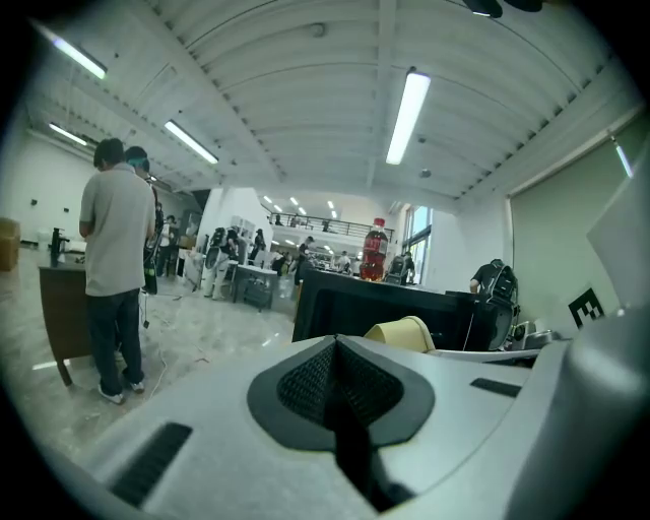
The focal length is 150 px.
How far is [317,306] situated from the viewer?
31.1cm

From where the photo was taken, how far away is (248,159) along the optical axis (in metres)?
2.630

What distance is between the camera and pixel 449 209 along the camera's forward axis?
254.2 cm

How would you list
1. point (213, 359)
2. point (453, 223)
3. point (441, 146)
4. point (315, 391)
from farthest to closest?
point (453, 223) > point (441, 146) > point (213, 359) > point (315, 391)

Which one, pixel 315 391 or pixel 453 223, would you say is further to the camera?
pixel 453 223

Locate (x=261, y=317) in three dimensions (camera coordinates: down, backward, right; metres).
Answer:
(0.999, -2.406, -1.155)

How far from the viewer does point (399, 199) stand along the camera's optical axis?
273.0 centimetres

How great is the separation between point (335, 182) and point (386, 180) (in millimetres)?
1012

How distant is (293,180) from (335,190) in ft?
3.261

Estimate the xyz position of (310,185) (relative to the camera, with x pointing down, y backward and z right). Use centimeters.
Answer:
(-156.2, -305.6, -40.1)

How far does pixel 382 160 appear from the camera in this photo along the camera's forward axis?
2182 millimetres

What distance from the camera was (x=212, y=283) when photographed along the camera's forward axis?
8.875ft

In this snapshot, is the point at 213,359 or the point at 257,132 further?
the point at 257,132

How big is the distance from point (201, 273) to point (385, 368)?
4.132 meters

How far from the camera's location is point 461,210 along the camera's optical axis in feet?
7.681

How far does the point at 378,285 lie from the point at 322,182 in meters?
3.191

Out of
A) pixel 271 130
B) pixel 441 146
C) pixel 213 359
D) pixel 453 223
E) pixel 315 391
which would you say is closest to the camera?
pixel 315 391

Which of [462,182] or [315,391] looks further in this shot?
[462,182]

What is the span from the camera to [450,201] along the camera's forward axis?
2.524 m

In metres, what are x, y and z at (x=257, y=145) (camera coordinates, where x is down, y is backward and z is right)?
(-1.903, -2.096, -1.203)

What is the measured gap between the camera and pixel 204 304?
226.5 cm

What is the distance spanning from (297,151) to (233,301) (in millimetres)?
3087

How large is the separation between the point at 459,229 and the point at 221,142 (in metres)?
4.707
